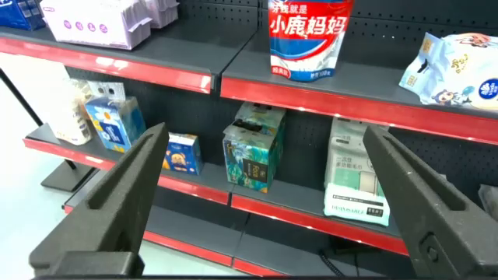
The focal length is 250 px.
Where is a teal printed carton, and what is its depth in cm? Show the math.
Pixel: (117, 117)
Edges: (97, 130), (140, 112)
Size in the image = √((140 − 97)² + (130 − 112)²) = 47 px
Actual size ≈ 14.3 cm
Distance = focal length × actual size / size in the image = 250 × 14.3 / 47 = 76.1 cm
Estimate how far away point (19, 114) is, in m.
1.588
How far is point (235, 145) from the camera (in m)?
0.667
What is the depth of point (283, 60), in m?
0.483
